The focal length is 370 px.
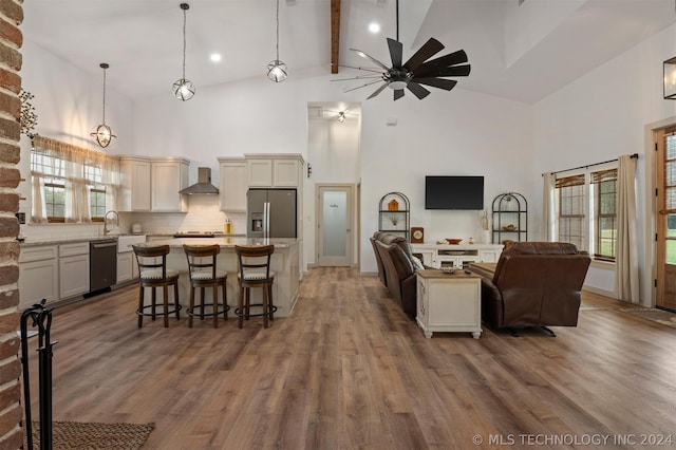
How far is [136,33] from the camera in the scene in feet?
17.8

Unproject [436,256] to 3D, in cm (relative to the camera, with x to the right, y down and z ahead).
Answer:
(202, 64, 752)

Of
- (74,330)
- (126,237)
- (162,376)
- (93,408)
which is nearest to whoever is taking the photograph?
(93,408)

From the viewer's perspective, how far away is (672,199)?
487 cm

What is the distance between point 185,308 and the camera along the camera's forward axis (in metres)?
4.53

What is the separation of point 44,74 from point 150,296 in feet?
12.0

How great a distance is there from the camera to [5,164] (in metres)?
1.15

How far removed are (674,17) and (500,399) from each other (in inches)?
207

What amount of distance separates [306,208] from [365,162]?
209cm

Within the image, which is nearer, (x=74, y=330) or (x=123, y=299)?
(x=74, y=330)

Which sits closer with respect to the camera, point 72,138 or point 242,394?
point 242,394

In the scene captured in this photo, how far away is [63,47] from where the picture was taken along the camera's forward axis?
5.43 meters

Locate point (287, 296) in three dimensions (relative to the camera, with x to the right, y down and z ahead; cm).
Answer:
(-62, 89, 457)

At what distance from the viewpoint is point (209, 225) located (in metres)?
7.78

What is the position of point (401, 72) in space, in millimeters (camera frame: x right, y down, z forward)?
(725, -1731, 4168)

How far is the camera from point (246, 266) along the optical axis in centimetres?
404

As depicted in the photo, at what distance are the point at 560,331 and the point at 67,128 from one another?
24.7 ft

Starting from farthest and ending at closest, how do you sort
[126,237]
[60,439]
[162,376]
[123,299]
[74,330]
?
[126,237] > [123,299] > [74,330] > [162,376] > [60,439]

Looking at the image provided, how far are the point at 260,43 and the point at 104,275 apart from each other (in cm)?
467

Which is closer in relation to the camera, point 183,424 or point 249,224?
point 183,424

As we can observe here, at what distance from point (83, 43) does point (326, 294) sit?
208 inches

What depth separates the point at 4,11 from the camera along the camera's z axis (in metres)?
1.13

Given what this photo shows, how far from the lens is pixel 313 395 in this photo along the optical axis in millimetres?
2562
